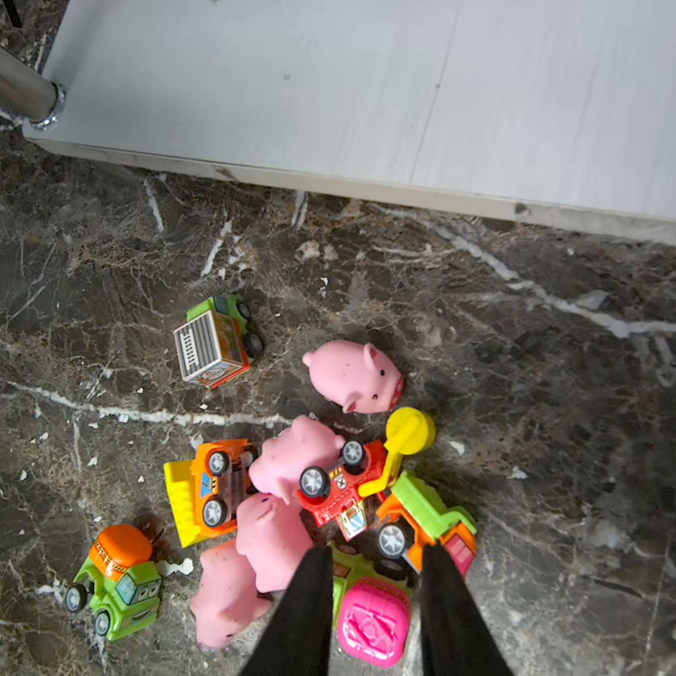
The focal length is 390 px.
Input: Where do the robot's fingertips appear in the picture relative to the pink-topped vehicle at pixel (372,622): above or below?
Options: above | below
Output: above
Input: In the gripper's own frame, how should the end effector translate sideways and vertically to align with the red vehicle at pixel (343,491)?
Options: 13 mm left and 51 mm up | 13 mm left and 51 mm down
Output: 13 mm left and 51 mm down
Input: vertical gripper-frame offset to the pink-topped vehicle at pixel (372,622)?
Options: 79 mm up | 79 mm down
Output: 79 mm down
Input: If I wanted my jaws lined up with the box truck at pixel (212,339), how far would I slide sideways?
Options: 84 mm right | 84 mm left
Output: 84 mm left
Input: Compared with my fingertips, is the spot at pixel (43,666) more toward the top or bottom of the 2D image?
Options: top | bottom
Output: bottom
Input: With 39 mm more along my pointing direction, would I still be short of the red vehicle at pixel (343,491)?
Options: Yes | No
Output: Yes
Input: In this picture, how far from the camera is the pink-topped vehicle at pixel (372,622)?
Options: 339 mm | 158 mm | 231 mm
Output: 158 mm
